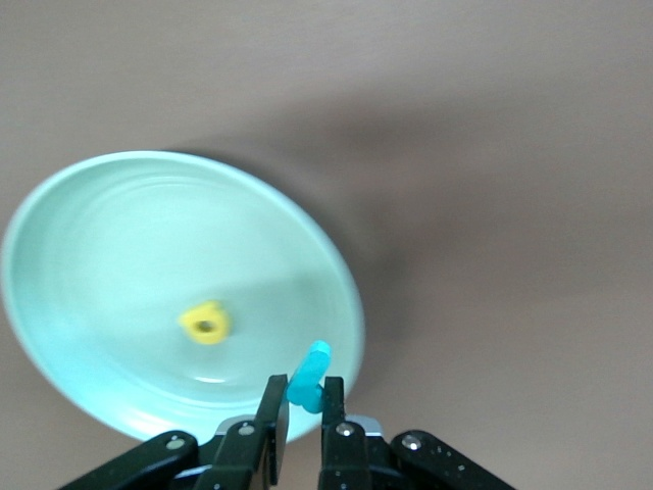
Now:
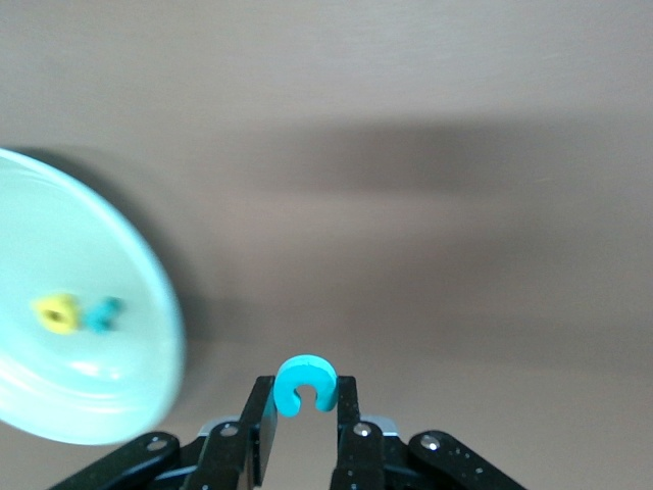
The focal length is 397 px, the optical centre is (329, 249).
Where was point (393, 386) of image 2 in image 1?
[571, 307]
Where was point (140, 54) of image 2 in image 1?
[273, 21]
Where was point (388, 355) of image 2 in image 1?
[564, 276]
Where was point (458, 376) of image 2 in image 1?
[640, 279]
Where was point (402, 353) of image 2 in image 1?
[579, 270]
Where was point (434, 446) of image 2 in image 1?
on the gripper
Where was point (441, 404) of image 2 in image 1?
[623, 313]
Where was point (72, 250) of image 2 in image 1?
[216, 251]
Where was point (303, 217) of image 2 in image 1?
[465, 153]
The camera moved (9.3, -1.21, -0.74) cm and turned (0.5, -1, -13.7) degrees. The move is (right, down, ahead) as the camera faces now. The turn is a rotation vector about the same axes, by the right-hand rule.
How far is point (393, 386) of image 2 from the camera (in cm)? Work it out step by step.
Match in image 1: (571, 307)
Lens distortion: small
Without the rotation = (571, 307) rotated by (-0.5, 1, 13.7) degrees = (560, 368)
Disparity in x = 560 - 393 = 167 px
Pixels from centre = 560 - 329 = 231 px
Depth = (focal length × move right - pixels from centre × move ahead) / disparity = (397 × 9.3 - 231 × (-0.74)) / 167 = (3692.1 - (-170.94)) / 167 = 3863.04 / 167 = 23.1 cm
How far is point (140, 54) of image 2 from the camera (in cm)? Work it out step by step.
Match in image 1: (273, 21)
Lens distortion: small
Without the rotation = (273, 21) rotated by (-0.5, 1, 13.7) degrees = (335, 20)
Disparity in x = 335 - 140 = 195 px
Pixels from centre = 335 - 329 = 6 px
Depth = (focal length × move right - pixels from centre × move ahead) / disparity = (397 × 9.3 - 6 × (-0.74)) / 195 = (3692.1 - (-4.44)) / 195 = 3696.54 / 195 = 19.0 cm
